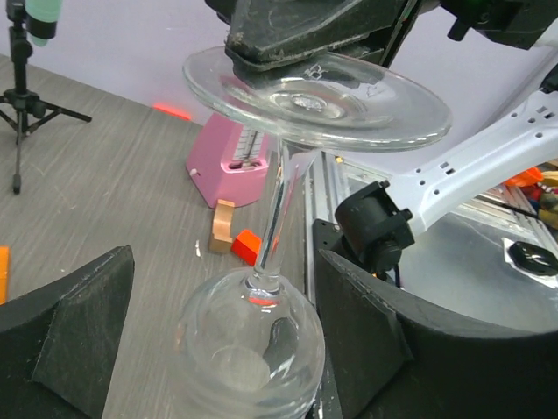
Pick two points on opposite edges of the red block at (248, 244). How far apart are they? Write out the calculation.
Real span ≈ 3.7 cm
Endpoints: (239, 258), (256, 235)
Span in pixels = sqrt((256 - 239)^2 + (258 - 235)^2) = 29 px
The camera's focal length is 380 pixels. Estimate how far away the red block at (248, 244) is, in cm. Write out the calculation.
Distance from the camera = focal length * real span / span in pixels = 380 * 3.7 / 29 = 48.5 cm
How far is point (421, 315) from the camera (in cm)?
8.0
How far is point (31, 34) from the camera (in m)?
0.39
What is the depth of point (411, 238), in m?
0.43
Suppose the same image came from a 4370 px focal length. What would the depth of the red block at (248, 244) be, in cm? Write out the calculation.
Distance from the camera = focal length * real span / span in pixels = 4370 * 3.7 / 29 = 557.6 cm
